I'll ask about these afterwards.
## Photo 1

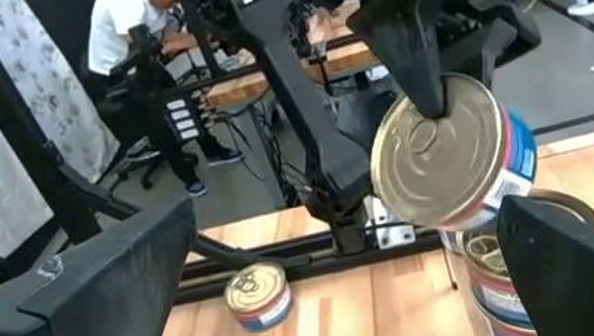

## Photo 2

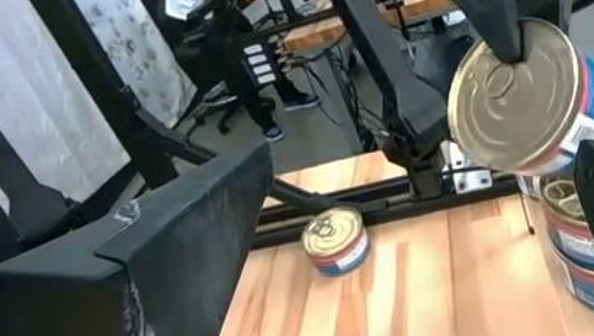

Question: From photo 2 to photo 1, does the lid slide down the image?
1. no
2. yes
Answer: 2.

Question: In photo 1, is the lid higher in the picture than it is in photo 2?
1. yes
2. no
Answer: 2.

